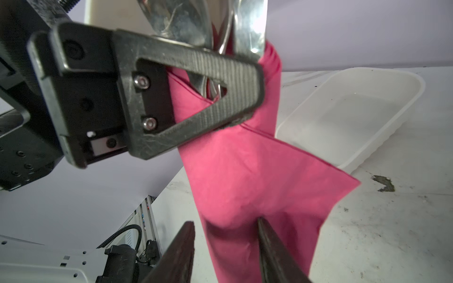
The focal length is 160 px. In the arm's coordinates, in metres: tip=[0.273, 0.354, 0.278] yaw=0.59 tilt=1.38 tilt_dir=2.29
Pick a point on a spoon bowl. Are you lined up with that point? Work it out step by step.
Spoon bowl: at (178, 22)
Spot straight below the gripper: (223, 228)
Error right in the image ≈ 0.032 m, ignoring height (the point only appears left of the landing spot because of the viewpoint)
Error up in the image ≈ 0.053 m
Image right, in the arm's axes = (cos(yaw), sin(yaw)) = (cos(0.59), sin(0.59)) = (0.831, 0.556)
Image up, in the arm's axes = (-sin(yaw), cos(yaw)) = (-0.556, 0.831)
Move = error right * image right + error up * image up = 0.032 * (0.831, 0.556) + 0.053 * (-0.556, 0.831) = (-0.003, 0.062) m
Goal = tip + move = (0.273, 0.354) + (-0.003, 0.062) = (0.270, 0.416) m
Distance to move = sqrt((-0.003)^2 + 0.062^2) = 0.062 m
Lined up (within 0.02 m)? 0.062 >= 0.02, so no
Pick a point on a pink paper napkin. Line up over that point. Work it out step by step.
Pink paper napkin: at (245, 176)
Spot straight below the gripper: (223, 228)
Error right in the image ≈ 0.027 m
Error up in the image ≈ 0.010 m
Image right, in the arm's axes = (cos(yaw), sin(yaw)) = (cos(0.59), sin(0.59)) = (0.831, 0.556)
Image up, in the arm's axes = (-sin(yaw), cos(yaw)) = (-0.556, 0.831)
Move = error right * image right + error up * image up = 0.027 * (0.831, 0.556) + 0.010 * (-0.556, 0.831) = (0.017, 0.023) m
Goal = tip + move = (0.273, 0.354) + (0.017, 0.023) = (0.290, 0.377) m
Distance to move = sqrt(0.017^2 + 0.023^2) = 0.029 m
Lined up to begin with (within 0.02 m)? 0.029 >= 0.02, so no
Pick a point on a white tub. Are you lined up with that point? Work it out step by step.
White tub: at (343, 110)
Spot straight below the gripper: (223, 228)
Error right in the image ≈ 0.189 m
Error up in the image ≈ 0.288 m
Image right, in the arm's axes = (cos(yaw), sin(yaw)) = (cos(0.59), sin(0.59)) = (0.831, 0.556)
Image up, in the arm's axes = (-sin(yaw), cos(yaw)) = (-0.556, 0.831)
Move = error right * image right + error up * image up = 0.189 * (0.831, 0.556) + 0.288 * (-0.556, 0.831) = (-0.003, 0.344) m
Goal = tip + move = (0.273, 0.354) + (-0.003, 0.344) = (0.270, 0.698) m
Distance to move = sqrt((-0.003)^2 + 0.344^2) = 0.344 m
Lined up (within 0.02 m)? 0.344 >= 0.02, so no
